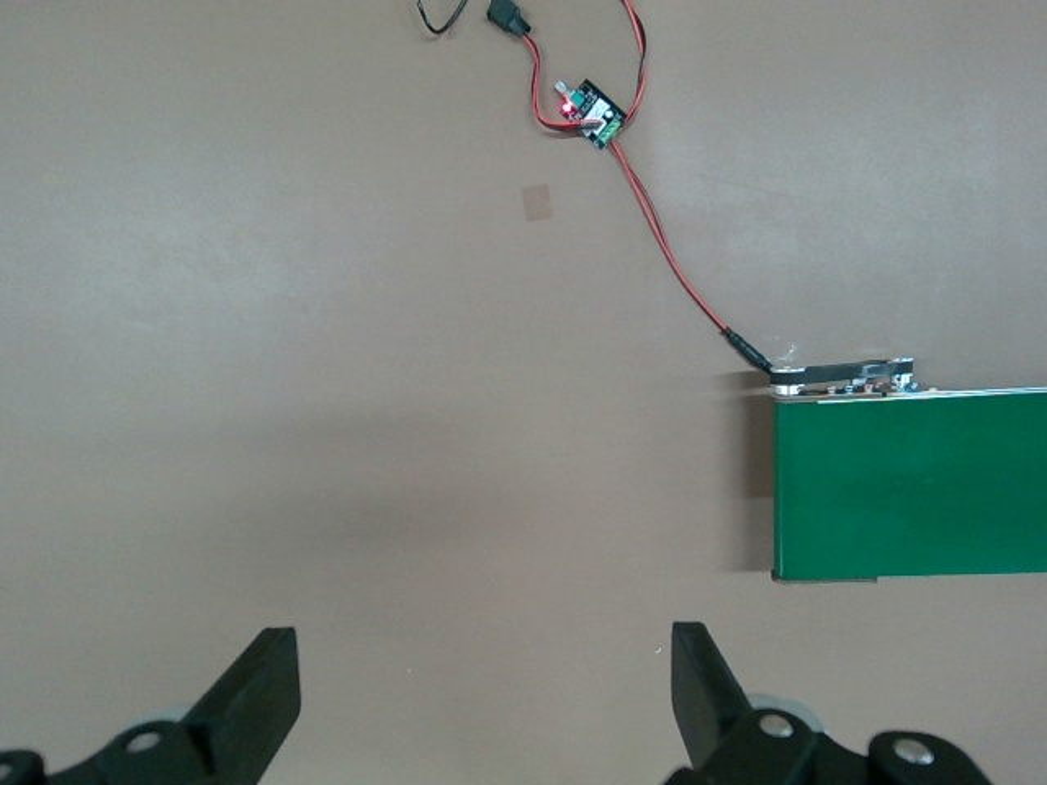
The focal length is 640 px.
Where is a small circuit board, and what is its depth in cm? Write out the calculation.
Location: (586, 105)
Endpoints: (561, 82), (614, 135)
Span in pixels = √((614 - 561)² + (135 - 82)²) = 75 px
Real span ≈ 6.5 cm
Depth = focal length · real span / span in pixels = 640 · 6.5 / 75 = 55.5 cm
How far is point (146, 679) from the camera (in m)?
0.661
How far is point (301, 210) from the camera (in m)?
0.574
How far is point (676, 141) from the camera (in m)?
0.541
